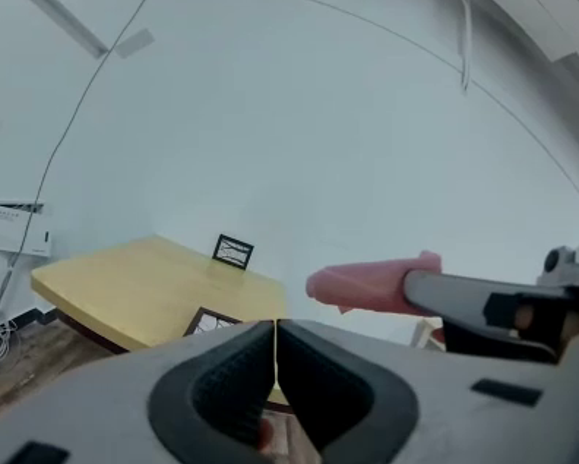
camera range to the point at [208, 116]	82 centimetres
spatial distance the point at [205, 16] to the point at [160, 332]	132 centimetres
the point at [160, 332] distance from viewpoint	36 centimetres
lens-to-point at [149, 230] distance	85 centimetres
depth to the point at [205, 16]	74 centimetres
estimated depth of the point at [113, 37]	58 centimetres
